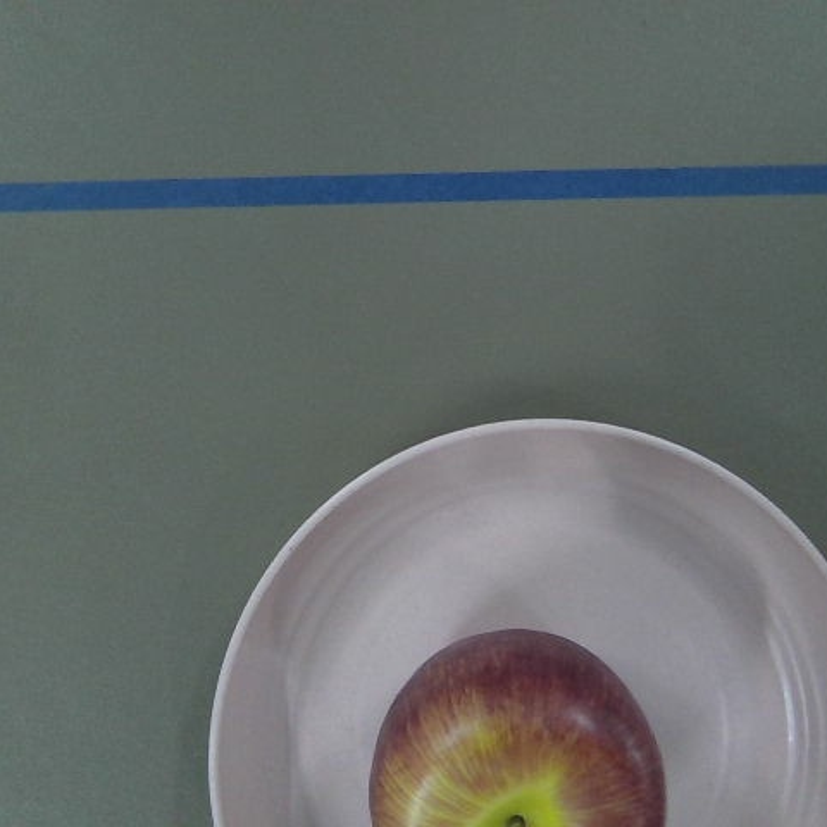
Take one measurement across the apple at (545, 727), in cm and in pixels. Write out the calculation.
True size: about 6.8 cm
Edge pixels: (381, 727), (650, 727)
Apparent size = 650 - 381 = 269 px
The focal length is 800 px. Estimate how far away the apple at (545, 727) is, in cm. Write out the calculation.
Distance from the camera = focal length * true size / apparent size = 800 * 6.8 / 269 = 20.2 cm
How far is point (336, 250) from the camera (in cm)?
27.2
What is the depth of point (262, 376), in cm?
27.1
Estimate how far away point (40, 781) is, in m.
0.27
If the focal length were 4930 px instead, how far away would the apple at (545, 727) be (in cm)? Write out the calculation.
Distance from the camera = focal length * true size / apparent size = 4930 * 6.8 / 269 = 124.6 cm
